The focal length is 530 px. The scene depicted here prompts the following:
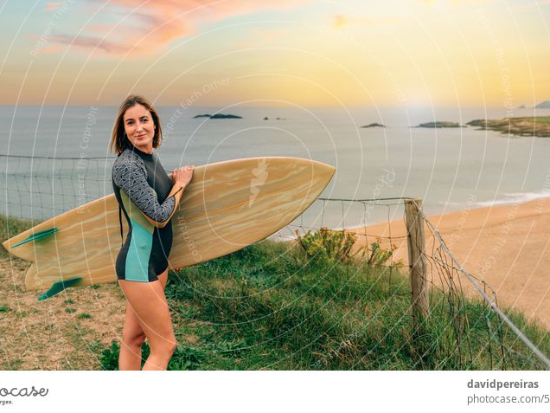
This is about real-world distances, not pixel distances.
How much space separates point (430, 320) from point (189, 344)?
1.92 metres

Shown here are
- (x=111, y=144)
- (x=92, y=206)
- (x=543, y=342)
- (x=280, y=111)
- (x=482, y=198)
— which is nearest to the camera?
(x=111, y=144)

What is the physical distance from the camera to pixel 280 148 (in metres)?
12.4

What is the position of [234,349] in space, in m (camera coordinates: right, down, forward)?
(-0.32, 1.13, 4.20)

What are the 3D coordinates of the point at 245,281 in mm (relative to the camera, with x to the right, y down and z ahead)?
(-273, 685, 4849)

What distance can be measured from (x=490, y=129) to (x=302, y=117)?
9.18 meters

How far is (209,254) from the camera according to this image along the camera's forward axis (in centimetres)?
350

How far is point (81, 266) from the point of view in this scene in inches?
141

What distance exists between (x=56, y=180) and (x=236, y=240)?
946 cm

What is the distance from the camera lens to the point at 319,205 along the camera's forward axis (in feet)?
35.4

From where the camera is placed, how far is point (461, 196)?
1200 cm

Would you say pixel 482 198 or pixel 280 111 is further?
pixel 482 198

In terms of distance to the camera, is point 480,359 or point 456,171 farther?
point 456,171

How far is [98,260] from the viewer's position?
356 cm

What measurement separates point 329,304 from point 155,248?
7.05ft

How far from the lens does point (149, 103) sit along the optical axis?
9.36ft

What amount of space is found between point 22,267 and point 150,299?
412 cm

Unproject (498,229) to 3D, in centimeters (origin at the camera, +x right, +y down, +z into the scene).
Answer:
(409, 41, 990)

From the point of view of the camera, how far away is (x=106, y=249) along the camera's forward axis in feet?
11.7

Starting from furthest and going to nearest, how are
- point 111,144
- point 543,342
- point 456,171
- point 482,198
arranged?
point 456,171 > point 482,198 > point 543,342 > point 111,144

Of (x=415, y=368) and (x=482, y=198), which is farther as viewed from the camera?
(x=482, y=198)

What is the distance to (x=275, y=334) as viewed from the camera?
168 inches

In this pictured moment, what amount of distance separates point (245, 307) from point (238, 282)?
509mm
